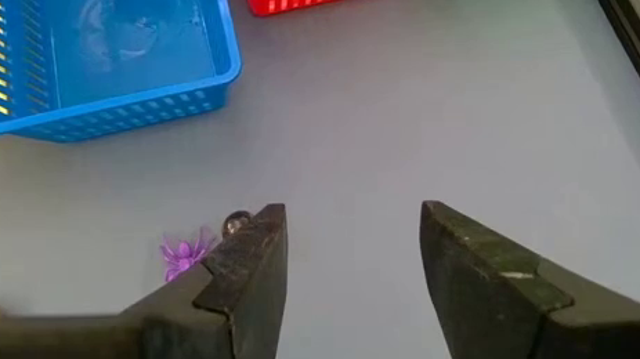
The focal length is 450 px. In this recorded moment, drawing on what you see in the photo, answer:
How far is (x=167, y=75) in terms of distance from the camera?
9.49 inches

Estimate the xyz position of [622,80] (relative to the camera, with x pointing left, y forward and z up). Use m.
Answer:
(-0.174, 0.259, 0.057)

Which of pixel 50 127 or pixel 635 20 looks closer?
pixel 50 127

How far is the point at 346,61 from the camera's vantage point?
25.1 centimetres

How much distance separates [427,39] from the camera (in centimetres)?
25.7

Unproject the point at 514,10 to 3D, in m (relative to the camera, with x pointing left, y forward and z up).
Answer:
(-0.116, 0.266, 0.101)

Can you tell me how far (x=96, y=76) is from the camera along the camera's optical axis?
239 mm

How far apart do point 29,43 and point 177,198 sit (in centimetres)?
11.2

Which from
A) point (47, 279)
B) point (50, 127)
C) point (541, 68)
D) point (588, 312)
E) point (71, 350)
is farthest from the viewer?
point (541, 68)

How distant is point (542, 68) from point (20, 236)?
0.292 metres

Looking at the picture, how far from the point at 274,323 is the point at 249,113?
16.6 centimetres

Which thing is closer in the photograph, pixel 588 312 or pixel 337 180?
pixel 588 312

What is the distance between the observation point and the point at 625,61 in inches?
10.33

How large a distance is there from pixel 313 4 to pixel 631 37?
0.184 meters

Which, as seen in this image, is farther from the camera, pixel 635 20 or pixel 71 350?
pixel 635 20

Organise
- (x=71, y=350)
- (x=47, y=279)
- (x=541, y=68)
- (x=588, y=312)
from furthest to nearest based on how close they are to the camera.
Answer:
1. (x=541, y=68)
2. (x=47, y=279)
3. (x=588, y=312)
4. (x=71, y=350)

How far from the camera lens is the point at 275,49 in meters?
0.249

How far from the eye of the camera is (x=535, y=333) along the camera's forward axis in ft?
0.204

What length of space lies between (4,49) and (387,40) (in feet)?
0.639

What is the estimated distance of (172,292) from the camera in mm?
66

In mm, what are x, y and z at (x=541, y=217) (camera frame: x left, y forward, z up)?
(-114, 236, -19)

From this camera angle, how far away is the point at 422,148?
0.793 ft

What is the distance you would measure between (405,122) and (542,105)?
79mm
